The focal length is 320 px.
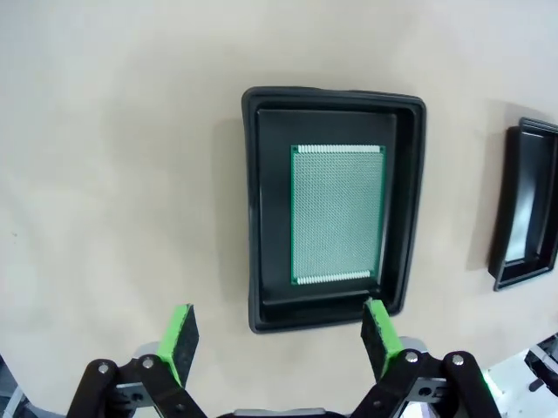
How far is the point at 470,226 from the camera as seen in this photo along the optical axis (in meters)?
0.29

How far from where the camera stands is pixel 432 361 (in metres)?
0.11

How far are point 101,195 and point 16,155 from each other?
0.10 meters

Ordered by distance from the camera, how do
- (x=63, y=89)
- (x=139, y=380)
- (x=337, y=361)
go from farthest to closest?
(x=337, y=361) → (x=63, y=89) → (x=139, y=380)

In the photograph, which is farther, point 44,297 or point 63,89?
point 44,297

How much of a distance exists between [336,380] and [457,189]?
25.0 centimetres

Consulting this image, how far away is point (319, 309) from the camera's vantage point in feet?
0.88

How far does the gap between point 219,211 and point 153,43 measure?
0.464 ft

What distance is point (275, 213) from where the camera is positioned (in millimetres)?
254

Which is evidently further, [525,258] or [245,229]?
[525,258]

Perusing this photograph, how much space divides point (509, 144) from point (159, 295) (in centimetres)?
37.9

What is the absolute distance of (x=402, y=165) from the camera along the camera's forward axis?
246mm

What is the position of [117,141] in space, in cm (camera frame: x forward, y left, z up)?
(21.7, 12.4, 5.5)

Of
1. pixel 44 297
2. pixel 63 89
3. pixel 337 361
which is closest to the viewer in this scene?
pixel 63 89

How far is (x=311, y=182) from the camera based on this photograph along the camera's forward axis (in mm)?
250

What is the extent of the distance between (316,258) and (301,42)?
0.588 ft

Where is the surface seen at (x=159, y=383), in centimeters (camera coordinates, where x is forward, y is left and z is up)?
(9.8, 4.4, -6.3)

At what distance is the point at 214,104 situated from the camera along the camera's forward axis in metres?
0.22

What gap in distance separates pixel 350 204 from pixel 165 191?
152 mm

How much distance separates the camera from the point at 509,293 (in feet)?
1.12

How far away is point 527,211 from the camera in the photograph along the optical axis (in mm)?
301

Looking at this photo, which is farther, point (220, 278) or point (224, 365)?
point (224, 365)

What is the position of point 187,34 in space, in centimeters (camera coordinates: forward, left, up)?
(20.1, 6.8, 13.3)
